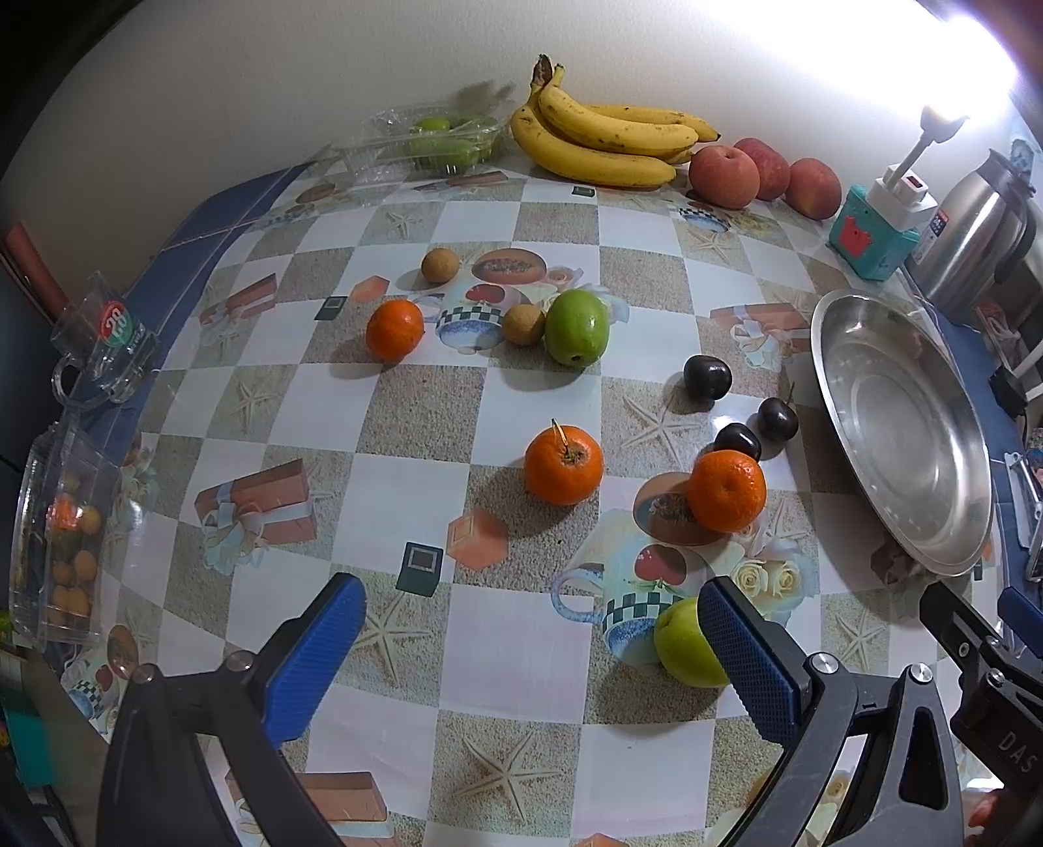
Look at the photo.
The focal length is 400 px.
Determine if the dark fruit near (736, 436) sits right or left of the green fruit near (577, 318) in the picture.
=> right
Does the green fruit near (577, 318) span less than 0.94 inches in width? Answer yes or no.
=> no
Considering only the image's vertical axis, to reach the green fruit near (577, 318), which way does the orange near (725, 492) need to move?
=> up
